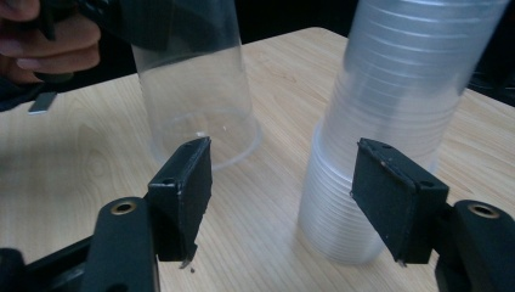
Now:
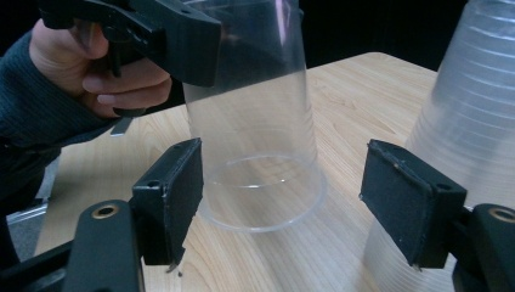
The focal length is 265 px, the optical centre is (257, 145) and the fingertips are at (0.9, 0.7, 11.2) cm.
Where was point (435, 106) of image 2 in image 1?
[347, 70]
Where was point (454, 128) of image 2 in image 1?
[363, 88]
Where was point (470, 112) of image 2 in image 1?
[376, 73]
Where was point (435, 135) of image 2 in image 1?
[348, 97]
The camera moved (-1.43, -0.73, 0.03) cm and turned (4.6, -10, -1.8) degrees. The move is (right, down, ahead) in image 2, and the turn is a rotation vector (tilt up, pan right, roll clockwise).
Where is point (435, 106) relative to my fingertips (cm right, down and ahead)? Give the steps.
In image 1: (347, 70)
Lens distortion: small
Without the rotation = (347, 70) rotated by (-4.6, 10, 1.8) degrees = (402, 91)
Shift in x = 402 − 435 = -33 px
Pixels from centre = 402 − 257 = 145 px
Depth = (focal length × move right − pixels from centre × move ahead) / shift = (265 × (-1.43) − 145 × 0.03) / (-33) = (-378.95 − 4.35) / (-33) = -383.3 / (-33) = 11.6 cm
Right of the camera = (x − centre x) × depth / focal length = (435 − 257) × 11.6 / 265 = 7.8 cm
Down from the camera = (y − centre y) × depth / focal length = (106 − 145) × 11.6 / 265 = -1.7 cm
From the fingertips = (right, down, depth) − fingertips = (7.8, -1.7, 11.6) − (0.9, 0.7, 11.2) = (6.9, -2.4, 0.4) cm
Between the fingers? no
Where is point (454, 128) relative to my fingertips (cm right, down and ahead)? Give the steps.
In image 1: (363, 88)
Lens distortion: small
Without the rotation = (363, 88) rotated by (-4.6, 10, 1.8) degrees = (421, 110)
Shift in x = 421 − 454 = -33 px
Pixels from centre = 421 − 257 = 164 px
Depth = (focal length × move right − pixels from centre × move ahead) / shift = (265 × (-1.43) − 164 × 0.03) / (-33) = (-378.95 − 4.92) / (-33) = -383.87 / (-33) = 11.6 cm
Right of the camera ≈ 8.8 cm
Down from the camera ≈ -0.8 cm
From the fingertips = (right, down, depth) − fingertips = (8.8, -0.8, 11.6) − (0.9, 0.7, 11.2) = (7.9, -1.5, 0.4) cm
Between the fingers? no
